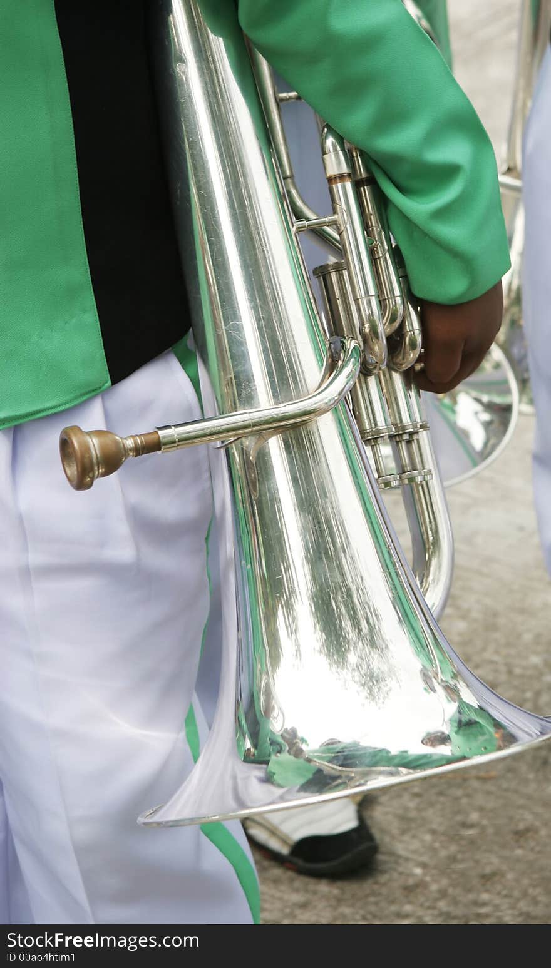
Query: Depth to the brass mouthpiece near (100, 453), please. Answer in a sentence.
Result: In camera coordinates, the brass mouthpiece near (100, 453) has a depth of 118.2 centimeters.
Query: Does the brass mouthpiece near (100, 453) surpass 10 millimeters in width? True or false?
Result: True.
